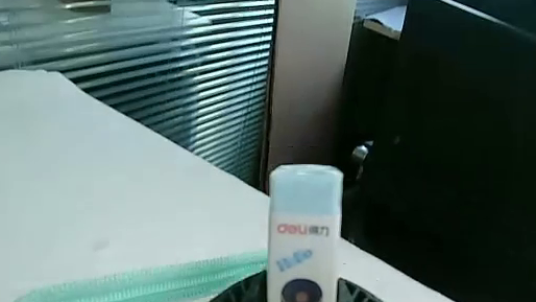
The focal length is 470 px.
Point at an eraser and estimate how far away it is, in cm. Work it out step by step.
Location: (305, 236)
Endpoints: (267, 291), (336, 293)
Span in pixels = sqrt((336 - 267)**2 + (293 - 291)**2) = 69 px
Actual span ~ 1.8 cm
Distance from the camera = focal length * actual span / span in pixels = 470 * 1.8 / 69 = 12.3 cm
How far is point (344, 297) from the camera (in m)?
0.125
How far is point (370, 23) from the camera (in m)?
1.503
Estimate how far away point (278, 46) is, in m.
1.097
